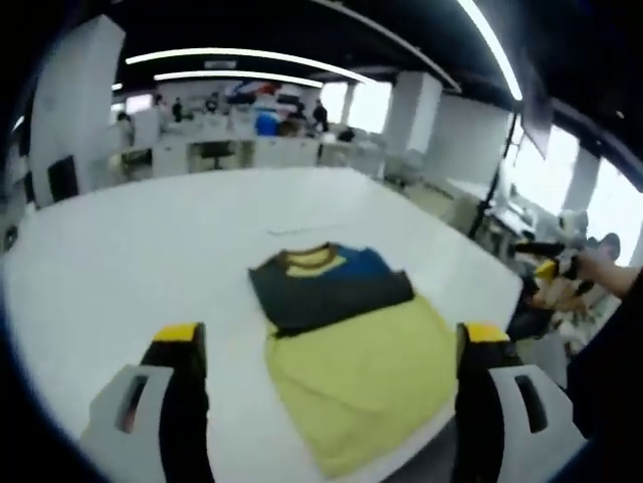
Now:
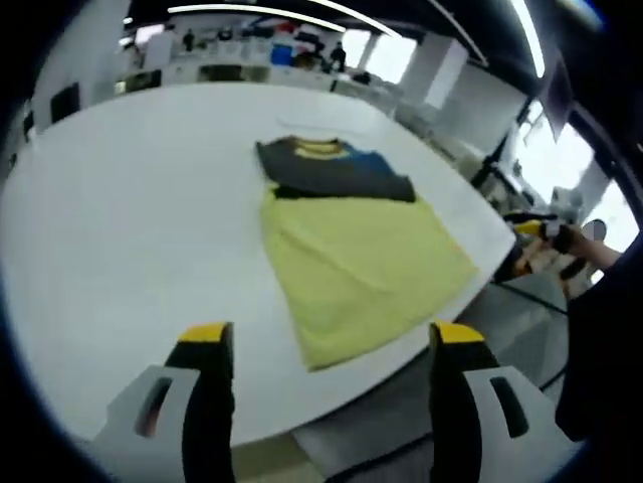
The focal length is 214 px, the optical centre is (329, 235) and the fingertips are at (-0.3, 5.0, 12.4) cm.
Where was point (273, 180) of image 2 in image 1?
[272, 322]
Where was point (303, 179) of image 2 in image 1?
[301, 312]
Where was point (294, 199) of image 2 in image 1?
[295, 336]
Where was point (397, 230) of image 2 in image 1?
[396, 344]
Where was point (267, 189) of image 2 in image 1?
[268, 330]
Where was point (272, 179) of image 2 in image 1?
[271, 321]
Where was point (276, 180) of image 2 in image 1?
[275, 323]
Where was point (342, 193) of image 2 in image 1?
[339, 317]
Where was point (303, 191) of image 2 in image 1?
[302, 327]
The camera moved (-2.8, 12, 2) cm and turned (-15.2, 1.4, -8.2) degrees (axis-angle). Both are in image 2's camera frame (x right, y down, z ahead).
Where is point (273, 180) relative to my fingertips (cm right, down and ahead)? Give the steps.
Match in image 1: (272, 322)
Lens distortion: too large to triangulate
Depth ≈ 31.8 cm
Right of the camera ≈ -8.7 cm
Down from the camera ≈ -8.6 cm
From the fingertips = (right, down, depth) − fingertips = (-8.7, -8.6, 31.8) − (-0.3, 5.0, 12.4) = (-8.4, -13.6, 19.4) cm
Between the fingers? no
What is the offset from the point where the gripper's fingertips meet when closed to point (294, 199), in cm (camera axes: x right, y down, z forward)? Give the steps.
Match in image 1: (295, 336)
Lens distortion: too large to triangulate
Depth ≈ 31.6 cm
Right of the camera = (x − centre x) × depth / focal length = (294 − 329) × 31.6 / 214 = -5.2 cm
Down from the camera = (y − centre y) × depth / focal length = (199 − 235) × 31.6 / 214 = -5.3 cm
From the fingertips = (right, down, depth) − fingertips = (-5.2, -5.3, 31.6) − (-0.3, 5.0, 12.4) = (-4.9, -10.3, 19.2) cm
Between the fingers? no
